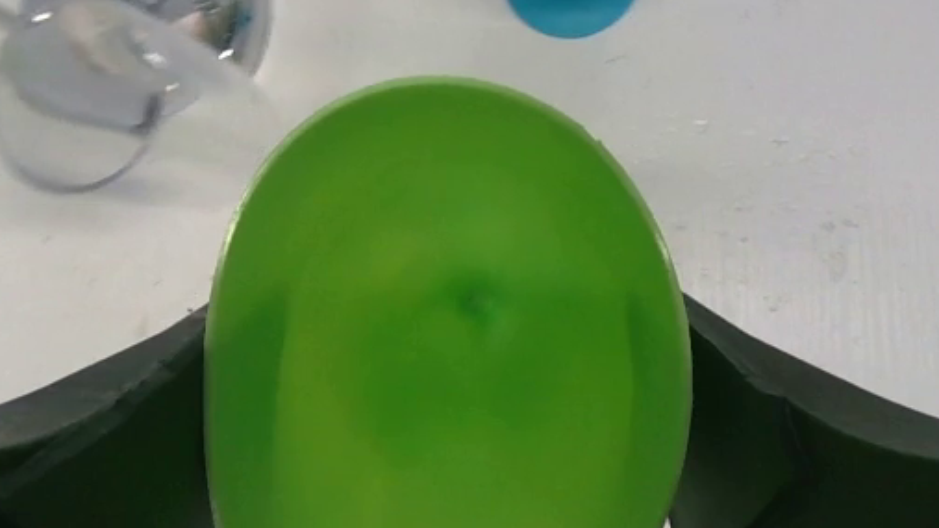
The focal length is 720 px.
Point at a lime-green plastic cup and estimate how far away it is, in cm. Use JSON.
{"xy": [450, 362], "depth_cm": 13.8}
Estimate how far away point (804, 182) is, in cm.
35.2
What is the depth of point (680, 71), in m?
0.366
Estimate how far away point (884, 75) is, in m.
0.350
